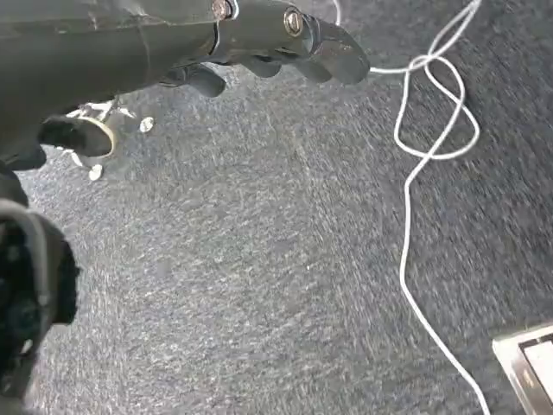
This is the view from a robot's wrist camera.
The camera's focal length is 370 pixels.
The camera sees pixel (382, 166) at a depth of 65.0 centimeters.
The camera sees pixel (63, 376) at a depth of 80.9 centimeters.
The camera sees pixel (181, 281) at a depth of 76.0 centimeters.
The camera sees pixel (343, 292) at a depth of 60.3 centimeters.
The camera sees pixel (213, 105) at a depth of 89.2 centimeters.
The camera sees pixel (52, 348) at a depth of 85.4 centimeters.
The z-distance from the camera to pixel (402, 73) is 69.7 centimeters.
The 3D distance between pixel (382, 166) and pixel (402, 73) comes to 19.6 centimeters.
